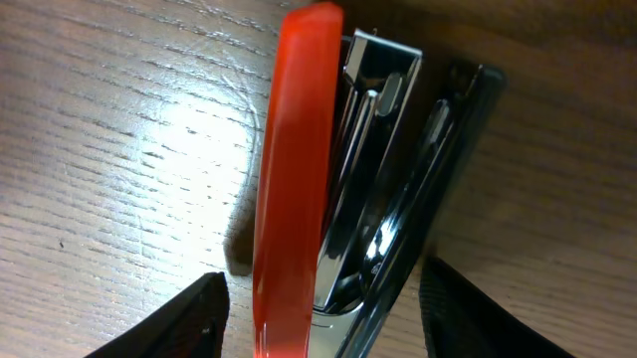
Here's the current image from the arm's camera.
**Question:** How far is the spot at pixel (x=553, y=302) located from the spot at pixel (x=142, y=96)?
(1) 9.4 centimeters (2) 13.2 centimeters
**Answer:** (2) 13.2 centimeters

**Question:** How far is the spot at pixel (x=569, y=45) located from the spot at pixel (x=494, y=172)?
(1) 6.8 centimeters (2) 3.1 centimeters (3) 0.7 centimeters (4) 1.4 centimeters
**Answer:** (2) 3.1 centimeters

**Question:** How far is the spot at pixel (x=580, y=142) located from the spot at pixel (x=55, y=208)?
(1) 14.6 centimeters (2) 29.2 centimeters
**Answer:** (1) 14.6 centimeters

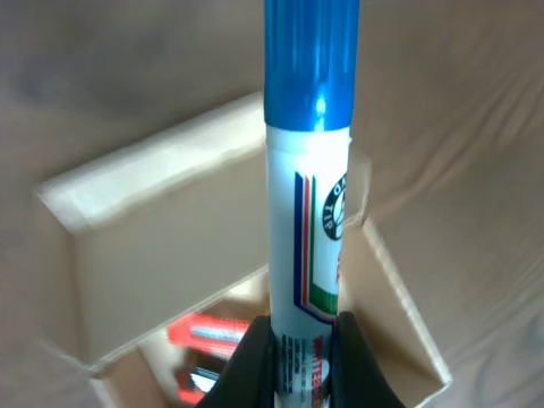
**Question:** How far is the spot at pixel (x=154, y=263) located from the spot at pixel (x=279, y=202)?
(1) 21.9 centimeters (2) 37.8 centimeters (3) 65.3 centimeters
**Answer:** (1) 21.9 centimeters

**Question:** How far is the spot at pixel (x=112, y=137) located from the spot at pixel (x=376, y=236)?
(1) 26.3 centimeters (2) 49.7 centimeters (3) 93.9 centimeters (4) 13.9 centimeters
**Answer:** (1) 26.3 centimeters

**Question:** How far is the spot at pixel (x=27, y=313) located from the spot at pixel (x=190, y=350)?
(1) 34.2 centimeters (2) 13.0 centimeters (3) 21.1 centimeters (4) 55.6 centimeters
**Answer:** (2) 13.0 centimeters

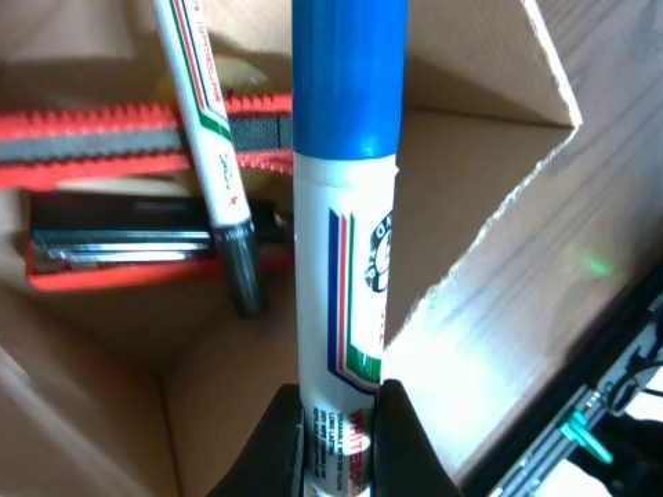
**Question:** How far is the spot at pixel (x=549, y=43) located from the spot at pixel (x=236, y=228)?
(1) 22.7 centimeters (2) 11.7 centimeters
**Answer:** (2) 11.7 centimeters

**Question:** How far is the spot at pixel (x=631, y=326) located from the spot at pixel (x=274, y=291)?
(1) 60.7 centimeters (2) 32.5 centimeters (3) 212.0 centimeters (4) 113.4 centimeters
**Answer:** (2) 32.5 centimeters

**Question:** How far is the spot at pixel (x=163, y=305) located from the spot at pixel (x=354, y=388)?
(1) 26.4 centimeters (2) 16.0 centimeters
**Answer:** (2) 16.0 centimeters

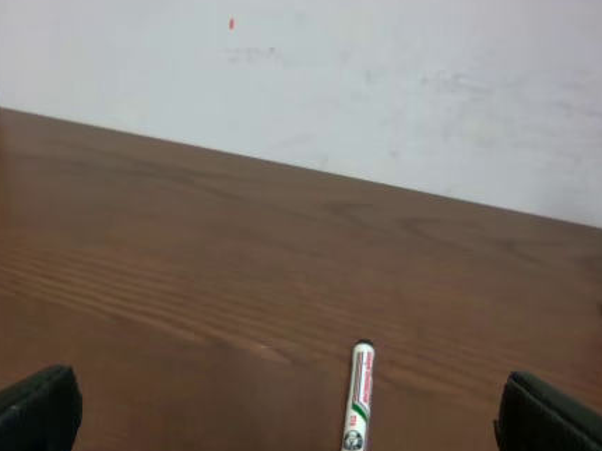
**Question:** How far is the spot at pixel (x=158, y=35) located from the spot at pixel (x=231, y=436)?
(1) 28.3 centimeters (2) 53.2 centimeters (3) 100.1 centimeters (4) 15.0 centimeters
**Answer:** (2) 53.2 centimeters

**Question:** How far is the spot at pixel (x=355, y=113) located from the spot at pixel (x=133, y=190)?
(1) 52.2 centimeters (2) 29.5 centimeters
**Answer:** (2) 29.5 centimeters

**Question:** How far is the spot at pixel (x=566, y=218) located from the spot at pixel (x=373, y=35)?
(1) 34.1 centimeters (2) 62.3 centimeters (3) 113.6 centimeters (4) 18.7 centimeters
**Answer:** (1) 34.1 centimeters

